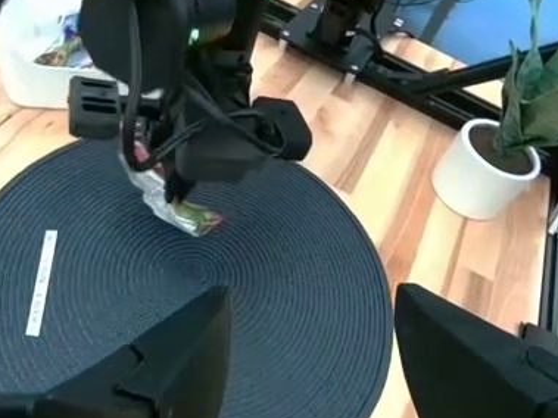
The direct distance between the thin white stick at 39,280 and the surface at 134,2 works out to 9.8 inches.
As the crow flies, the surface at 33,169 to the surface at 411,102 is 19.7 inches.
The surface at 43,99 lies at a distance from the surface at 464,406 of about 20.6 inches.
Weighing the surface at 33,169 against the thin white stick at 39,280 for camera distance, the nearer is the thin white stick at 39,280.
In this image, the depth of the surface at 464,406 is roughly 3.0 inches.
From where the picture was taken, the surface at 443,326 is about 3.2 inches away.
